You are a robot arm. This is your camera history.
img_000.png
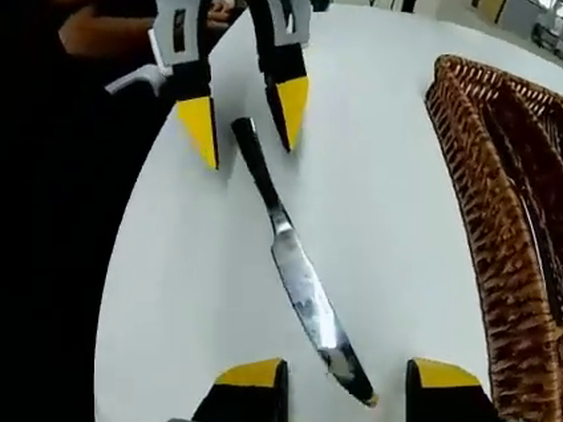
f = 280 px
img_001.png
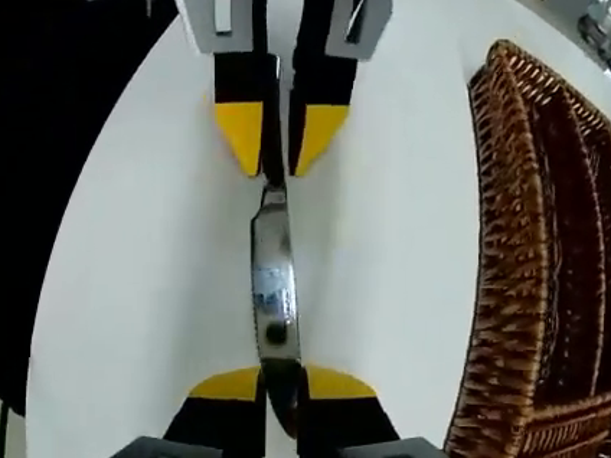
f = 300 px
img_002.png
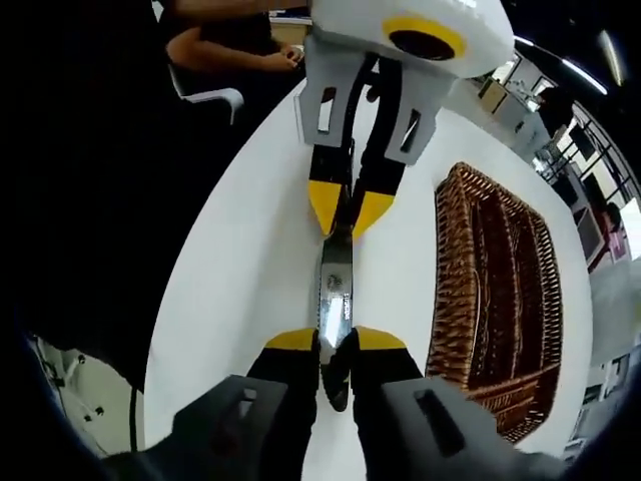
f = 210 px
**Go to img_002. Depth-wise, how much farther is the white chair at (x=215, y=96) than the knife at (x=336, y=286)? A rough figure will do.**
Roughly 278 mm.

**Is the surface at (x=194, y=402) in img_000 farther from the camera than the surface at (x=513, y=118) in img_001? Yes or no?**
No.

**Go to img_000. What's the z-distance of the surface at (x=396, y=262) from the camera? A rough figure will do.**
Roughly 153 mm.

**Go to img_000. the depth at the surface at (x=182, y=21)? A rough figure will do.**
Roughly 123 mm.

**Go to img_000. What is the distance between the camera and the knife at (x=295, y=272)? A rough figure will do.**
Roughly 151 mm.

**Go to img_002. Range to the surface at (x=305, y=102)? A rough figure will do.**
Roughly 95 mm.

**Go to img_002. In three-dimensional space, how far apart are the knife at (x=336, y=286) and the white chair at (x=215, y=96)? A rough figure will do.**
Roughly 558 mm.

